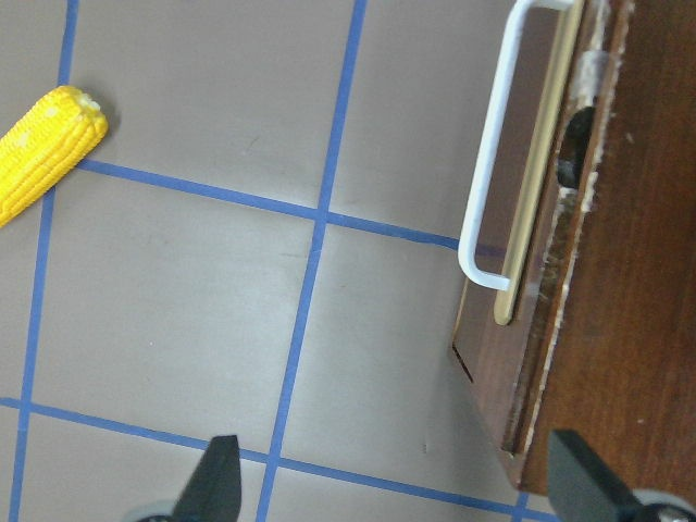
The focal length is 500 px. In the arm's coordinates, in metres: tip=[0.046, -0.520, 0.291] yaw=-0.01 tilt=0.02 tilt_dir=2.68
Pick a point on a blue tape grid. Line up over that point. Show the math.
Blue tape grid: at (322, 216)
Going straight down, the gripper lands at: (372, 292)
Error right in the picture ≈ -0.044 m
Error up in the picture ≈ 0.069 m
Picture right, in the arm's axes = (cos(yaw), sin(yaw)) = (cos(-0.01), sin(-0.01)) = (1.000, -0.010)
Picture up, in the arm's axes = (-sin(yaw), cos(yaw)) = (0.010, 1.000)
Move = error right · picture right + error up · picture up = -0.044 · (1.000, -0.010) + 0.069 · (0.010, 1.000) = (-0.043, 0.069) m
Target = tip + move = (0.046, -0.520) + (-0.043, 0.069) = (0.003, -0.451) m
Length of the move = √((-0.043)² + 0.069²) = 0.081 m
Lined up already (within 0.02 m)? 0.081 ≥ 0.02, so no
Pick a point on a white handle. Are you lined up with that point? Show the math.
White handle: at (496, 282)
Going straight down, the gripper lands at: (372, 292)
Error right in the picture ≈ 0.066 m
Error up in the picture ≈ 0.033 m
Picture right, in the arm's axes = (cos(yaw), sin(yaw)) = (cos(-0.01), sin(-0.01)) = (1.000, -0.010)
Picture up, in the arm's axes = (-sin(yaw), cos(yaw)) = (0.010, 1.000)
Move = error right · picture right + error up · picture up = 0.066 · (1.000, -0.010) + 0.033 · (0.010, 1.000) = (0.066, 0.032) m
Target = tip + move = (0.046, -0.520) + (0.066, 0.032) = (0.112, -0.488) m
Length of the move = √(0.066² + 0.032²) = 0.073 m
Lined up (within 0.02 m)? 0.073 ≥ 0.02, so no
